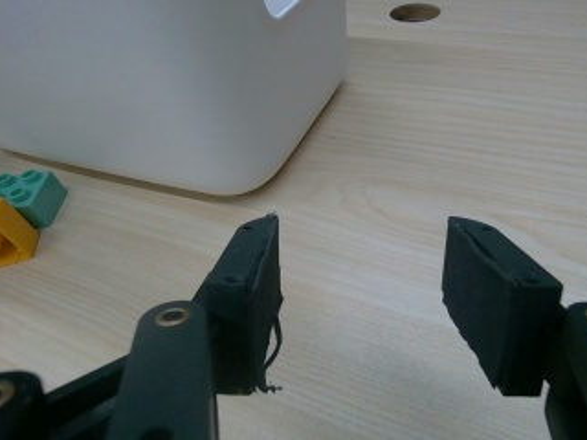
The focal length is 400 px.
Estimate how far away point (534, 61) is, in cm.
30.3
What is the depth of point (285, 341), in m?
0.17
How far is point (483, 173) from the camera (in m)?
0.23
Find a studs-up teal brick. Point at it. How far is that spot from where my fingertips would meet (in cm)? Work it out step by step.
Where the fingertips would meet: pixel (358, 250), depth ≈ 11.2 cm
Studs-up teal brick: pixel (32, 189), depth ≈ 23.0 cm
Ahead = object depth - fingertip depth = 23.0 - 11.2 = 11.8 cm
Right of the fingertips ≈ -18.0 cm
Down from the fingertips ≈ -2.6 cm
Straight-line distance = sqrt(ahead^2 + right^2 + down^2) = sqrt(11.8^2 + (-18.0)^2 + (-2.6)^2) = 21.7 cm
